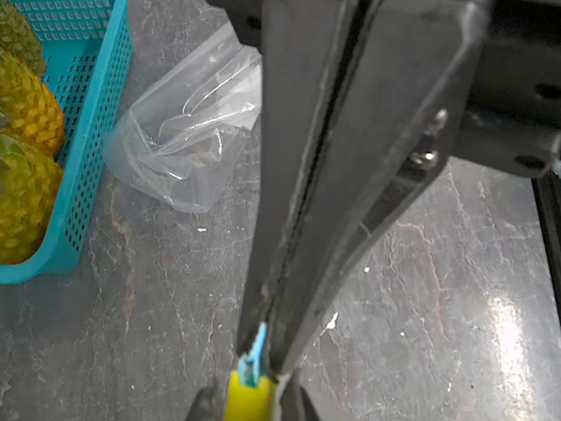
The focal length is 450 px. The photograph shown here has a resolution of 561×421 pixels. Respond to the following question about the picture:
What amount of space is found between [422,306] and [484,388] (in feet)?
0.233

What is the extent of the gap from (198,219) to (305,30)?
38.6cm

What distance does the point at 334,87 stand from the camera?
0.096 m

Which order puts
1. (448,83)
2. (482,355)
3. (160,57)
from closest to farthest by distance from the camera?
(448,83)
(482,355)
(160,57)

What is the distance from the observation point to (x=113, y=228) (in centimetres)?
46.9

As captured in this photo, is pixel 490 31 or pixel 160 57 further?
pixel 160 57

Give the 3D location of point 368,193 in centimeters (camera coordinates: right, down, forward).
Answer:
(1.8, -0.4, 9.6)

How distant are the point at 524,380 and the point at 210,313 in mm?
265

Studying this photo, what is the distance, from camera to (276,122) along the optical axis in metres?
0.098

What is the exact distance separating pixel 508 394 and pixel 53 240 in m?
0.378

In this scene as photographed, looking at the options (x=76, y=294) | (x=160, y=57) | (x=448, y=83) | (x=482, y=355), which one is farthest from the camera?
(x=160, y=57)

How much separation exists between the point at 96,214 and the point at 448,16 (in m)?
0.454

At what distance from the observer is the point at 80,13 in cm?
52.6

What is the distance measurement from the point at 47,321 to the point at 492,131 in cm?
43.6

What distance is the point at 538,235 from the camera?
44.2cm

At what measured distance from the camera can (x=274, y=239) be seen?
9.9 cm

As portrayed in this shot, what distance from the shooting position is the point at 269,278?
3.93 inches

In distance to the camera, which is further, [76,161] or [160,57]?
[160,57]

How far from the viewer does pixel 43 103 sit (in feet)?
1.460

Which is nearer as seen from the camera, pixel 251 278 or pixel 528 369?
pixel 251 278

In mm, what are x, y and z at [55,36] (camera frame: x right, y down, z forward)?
(-296, -214, 554)

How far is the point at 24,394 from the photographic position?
0.416 m

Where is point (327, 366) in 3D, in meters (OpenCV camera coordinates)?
(0.038, 0.121, 0.411)
